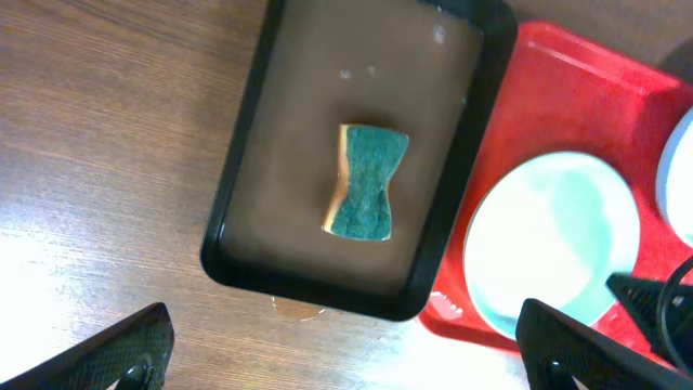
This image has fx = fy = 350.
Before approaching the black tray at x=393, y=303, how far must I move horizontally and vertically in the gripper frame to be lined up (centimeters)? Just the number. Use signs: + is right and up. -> +4.2, -16.1
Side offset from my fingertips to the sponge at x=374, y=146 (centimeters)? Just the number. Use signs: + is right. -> +2.0
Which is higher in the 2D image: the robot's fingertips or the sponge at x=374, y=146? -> the sponge at x=374, y=146
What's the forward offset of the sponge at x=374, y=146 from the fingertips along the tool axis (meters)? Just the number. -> 0.194
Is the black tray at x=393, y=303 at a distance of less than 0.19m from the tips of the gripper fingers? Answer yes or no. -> no
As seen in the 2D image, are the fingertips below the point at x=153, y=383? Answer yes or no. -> no
